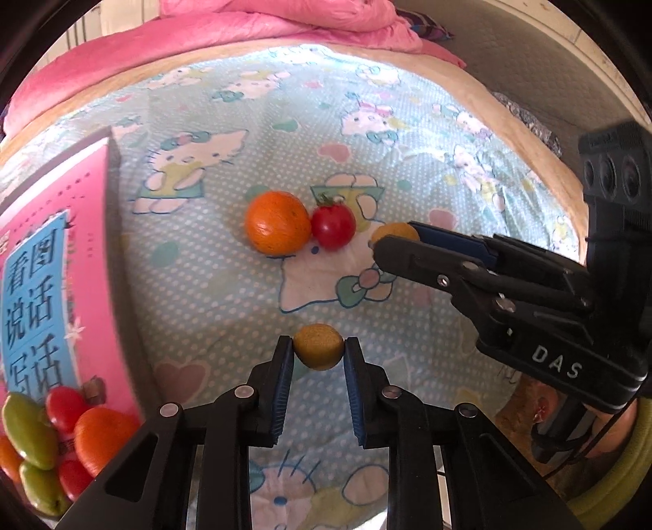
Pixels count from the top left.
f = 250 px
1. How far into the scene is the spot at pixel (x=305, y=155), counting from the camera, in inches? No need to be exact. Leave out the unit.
8
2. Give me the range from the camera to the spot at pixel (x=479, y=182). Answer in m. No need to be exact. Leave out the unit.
0.25
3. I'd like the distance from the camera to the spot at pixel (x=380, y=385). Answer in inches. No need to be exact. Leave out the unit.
3
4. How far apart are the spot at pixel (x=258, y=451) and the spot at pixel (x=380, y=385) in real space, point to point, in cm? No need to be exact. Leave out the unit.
8
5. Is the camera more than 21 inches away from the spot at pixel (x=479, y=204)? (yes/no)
No
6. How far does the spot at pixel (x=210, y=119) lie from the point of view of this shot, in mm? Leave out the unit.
209
